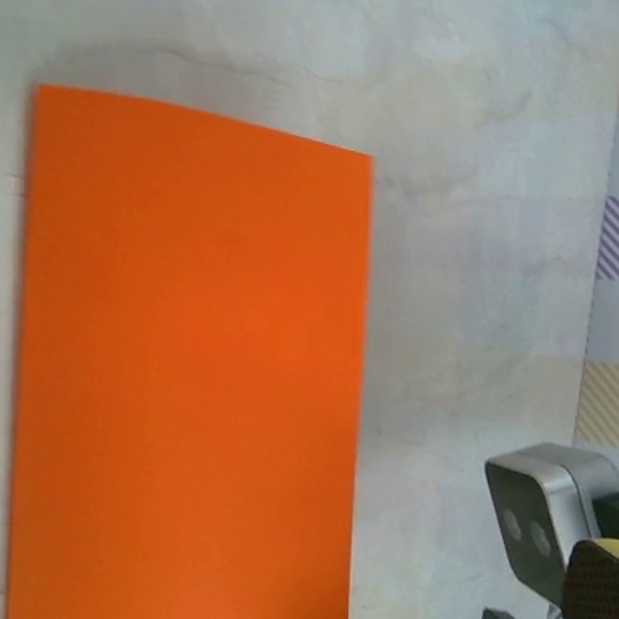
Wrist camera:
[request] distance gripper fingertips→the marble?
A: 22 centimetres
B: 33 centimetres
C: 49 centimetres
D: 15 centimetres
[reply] B
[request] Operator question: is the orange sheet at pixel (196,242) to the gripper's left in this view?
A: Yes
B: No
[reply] A
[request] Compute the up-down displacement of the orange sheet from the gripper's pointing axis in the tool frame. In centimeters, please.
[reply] 2 centimetres up
